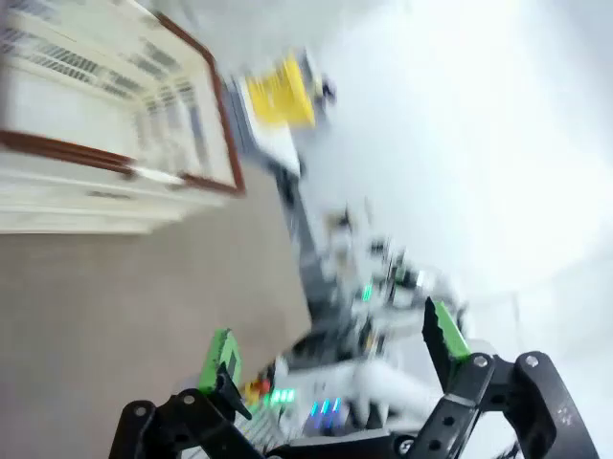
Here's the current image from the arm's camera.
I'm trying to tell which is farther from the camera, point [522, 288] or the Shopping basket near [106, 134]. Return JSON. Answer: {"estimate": "point [522, 288]"}
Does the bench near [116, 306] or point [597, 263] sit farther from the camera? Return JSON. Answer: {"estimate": "point [597, 263]"}
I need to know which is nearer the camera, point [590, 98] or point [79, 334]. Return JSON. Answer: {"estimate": "point [79, 334]"}
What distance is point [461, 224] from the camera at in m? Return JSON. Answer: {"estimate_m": 4.21}
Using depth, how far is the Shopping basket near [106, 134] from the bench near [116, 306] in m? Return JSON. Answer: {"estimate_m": 0.29}
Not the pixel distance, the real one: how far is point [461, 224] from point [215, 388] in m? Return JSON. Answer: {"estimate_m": 4.59}
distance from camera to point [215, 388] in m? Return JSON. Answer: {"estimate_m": 0.10}
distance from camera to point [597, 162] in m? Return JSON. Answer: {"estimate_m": 3.35}
